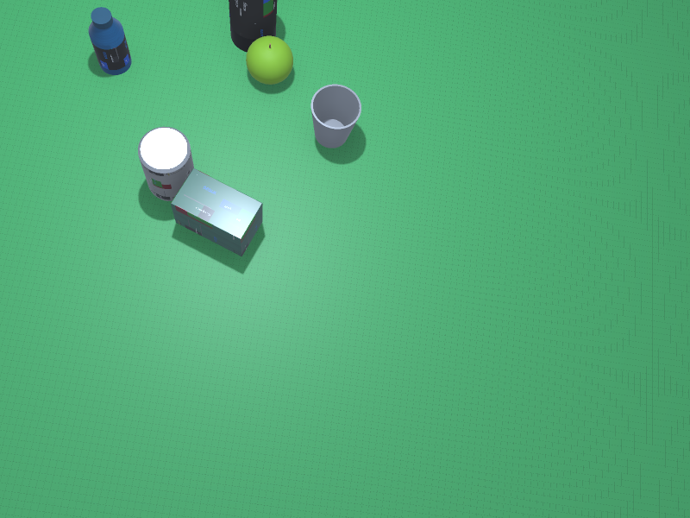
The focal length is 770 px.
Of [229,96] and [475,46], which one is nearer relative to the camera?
[229,96]

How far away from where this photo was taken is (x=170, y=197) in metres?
1.167

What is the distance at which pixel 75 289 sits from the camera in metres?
1.127

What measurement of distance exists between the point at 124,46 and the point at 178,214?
0.292 m

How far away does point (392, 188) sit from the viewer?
1.234 m

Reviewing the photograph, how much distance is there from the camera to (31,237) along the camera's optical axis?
3.755 feet

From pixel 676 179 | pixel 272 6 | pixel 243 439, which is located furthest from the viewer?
pixel 676 179

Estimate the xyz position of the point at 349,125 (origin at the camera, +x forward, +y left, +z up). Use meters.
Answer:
(1.164, -0.007, 0.202)

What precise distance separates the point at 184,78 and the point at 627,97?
762 millimetres

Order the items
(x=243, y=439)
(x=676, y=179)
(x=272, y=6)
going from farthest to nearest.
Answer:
1. (x=676, y=179)
2. (x=272, y=6)
3. (x=243, y=439)

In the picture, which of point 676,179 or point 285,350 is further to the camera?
point 676,179

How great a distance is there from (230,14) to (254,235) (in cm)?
35.9

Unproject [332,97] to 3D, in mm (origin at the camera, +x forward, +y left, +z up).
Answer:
(1208, 20, 255)

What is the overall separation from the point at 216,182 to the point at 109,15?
0.299 meters

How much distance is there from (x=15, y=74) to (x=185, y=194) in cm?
37.6

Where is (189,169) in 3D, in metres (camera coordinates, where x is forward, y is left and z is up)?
(1.126, 0.229, 0.131)

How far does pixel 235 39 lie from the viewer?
127.2cm

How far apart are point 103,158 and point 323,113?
0.353 meters

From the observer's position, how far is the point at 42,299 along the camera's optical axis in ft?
3.665

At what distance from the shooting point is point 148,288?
113.9 cm

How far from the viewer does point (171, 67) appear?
49.66 inches

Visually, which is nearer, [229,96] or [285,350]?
[285,350]

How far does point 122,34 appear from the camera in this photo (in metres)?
1.175
